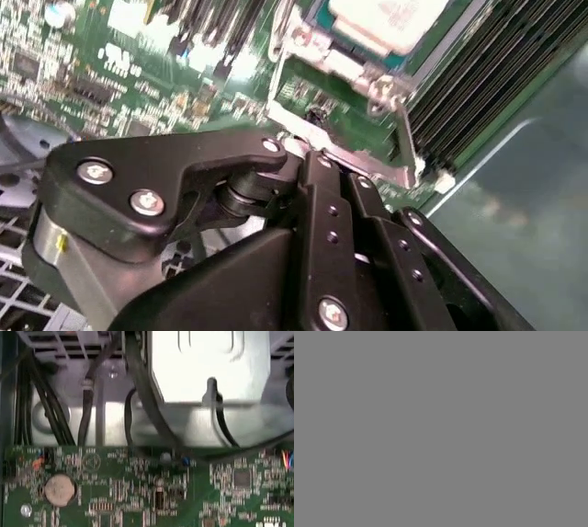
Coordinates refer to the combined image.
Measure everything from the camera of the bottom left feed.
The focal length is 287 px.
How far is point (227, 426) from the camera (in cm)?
21.2
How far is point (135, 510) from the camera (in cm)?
19.6
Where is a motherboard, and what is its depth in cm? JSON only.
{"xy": [130, 522], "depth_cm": 19.6}
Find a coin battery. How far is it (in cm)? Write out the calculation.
Position in the image: (59, 490)
Opposite edges: (48, 501), (71, 479)
Apparent span = √((71 - 48)² + (501 - 479)²) = 32 px
True span ≈ 2.1 cm
Distance from the camera = focal length · true span / apparent span = 287 · 2.1 / 32 = 18.8 cm
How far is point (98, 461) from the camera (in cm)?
19.9
